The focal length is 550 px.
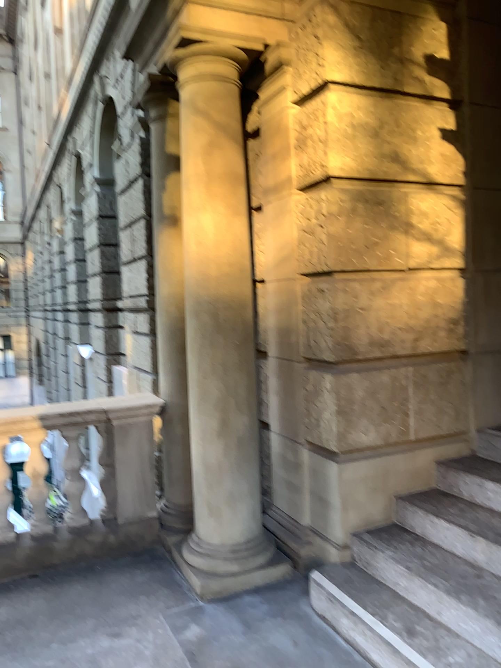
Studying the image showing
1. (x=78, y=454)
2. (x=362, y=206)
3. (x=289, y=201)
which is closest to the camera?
(x=362, y=206)

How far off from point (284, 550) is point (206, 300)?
1.59 meters

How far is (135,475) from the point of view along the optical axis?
3.71 metres

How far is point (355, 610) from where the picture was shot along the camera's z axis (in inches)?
100

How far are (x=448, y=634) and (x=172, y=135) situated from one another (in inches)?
127

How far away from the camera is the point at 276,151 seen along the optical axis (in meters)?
3.44

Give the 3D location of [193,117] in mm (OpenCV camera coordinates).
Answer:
(-319, -1187, 3137)

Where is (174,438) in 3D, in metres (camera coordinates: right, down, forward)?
(-0.52, 0.77, 3.84)

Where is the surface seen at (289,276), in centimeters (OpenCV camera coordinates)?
(25, -31, 338)

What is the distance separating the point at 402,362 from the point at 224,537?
1.46 m

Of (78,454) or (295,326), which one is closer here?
(295,326)

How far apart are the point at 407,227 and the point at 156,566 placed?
259 centimetres

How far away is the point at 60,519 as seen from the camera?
11.7 feet

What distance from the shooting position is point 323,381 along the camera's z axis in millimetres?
3082

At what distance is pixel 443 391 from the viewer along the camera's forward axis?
3424 mm

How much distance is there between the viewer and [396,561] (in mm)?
2723

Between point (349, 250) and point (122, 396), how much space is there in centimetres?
182

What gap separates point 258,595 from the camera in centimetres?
307

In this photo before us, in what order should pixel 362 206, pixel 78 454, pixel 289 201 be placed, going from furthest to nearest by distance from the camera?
pixel 78 454, pixel 289 201, pixel 362 206

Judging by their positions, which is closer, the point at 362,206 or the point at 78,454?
the point at 362,206

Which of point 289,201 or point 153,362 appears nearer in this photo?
point 289,201

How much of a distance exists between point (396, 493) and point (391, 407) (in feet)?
1.69

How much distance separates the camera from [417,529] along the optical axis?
2980 mm
